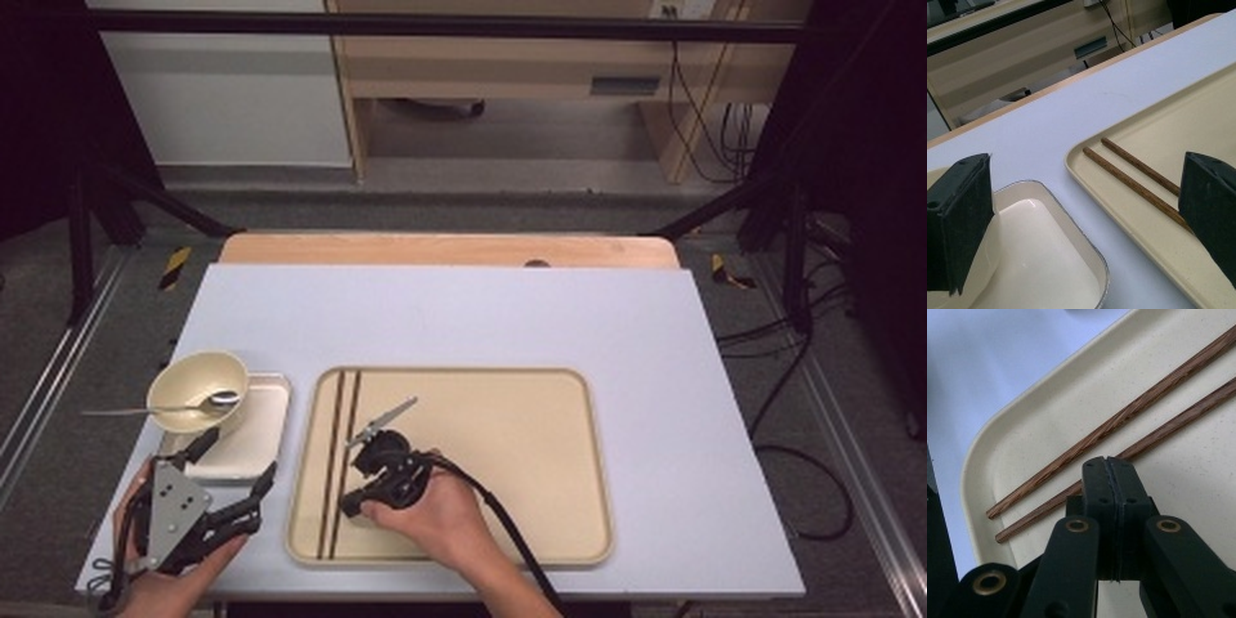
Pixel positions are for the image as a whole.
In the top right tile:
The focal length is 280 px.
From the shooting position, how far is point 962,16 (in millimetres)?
1390

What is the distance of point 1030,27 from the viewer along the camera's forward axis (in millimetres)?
1409

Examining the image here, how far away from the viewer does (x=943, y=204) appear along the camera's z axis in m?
0.066

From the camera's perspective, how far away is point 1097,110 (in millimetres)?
391

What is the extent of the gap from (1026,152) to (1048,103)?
5.46 inches

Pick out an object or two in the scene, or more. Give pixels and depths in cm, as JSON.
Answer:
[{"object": "white rectangular dish", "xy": [1042, 251], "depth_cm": 21.2}, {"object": "chopsticks", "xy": [1135, 186], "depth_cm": 23.9}]

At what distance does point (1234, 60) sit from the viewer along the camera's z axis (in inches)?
16.18

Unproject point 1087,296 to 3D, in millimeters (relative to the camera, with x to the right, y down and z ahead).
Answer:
(3, 89, 175)

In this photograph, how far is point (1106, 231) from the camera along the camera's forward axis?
0.712 ft

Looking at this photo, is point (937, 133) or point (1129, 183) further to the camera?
point (937, 133)

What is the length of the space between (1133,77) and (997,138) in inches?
9.19

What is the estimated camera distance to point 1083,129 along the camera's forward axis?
13.97 inches

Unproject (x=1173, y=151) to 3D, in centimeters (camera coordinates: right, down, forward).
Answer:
(8.6, -0.3, 27.3)

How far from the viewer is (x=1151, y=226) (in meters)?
0.208

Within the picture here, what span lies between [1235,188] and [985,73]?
58.39 inches

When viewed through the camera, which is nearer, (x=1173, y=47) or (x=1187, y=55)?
(x=1187, y=55)

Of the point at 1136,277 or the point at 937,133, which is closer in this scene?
the point at 1136,277

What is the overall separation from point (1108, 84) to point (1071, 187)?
0.246 meters
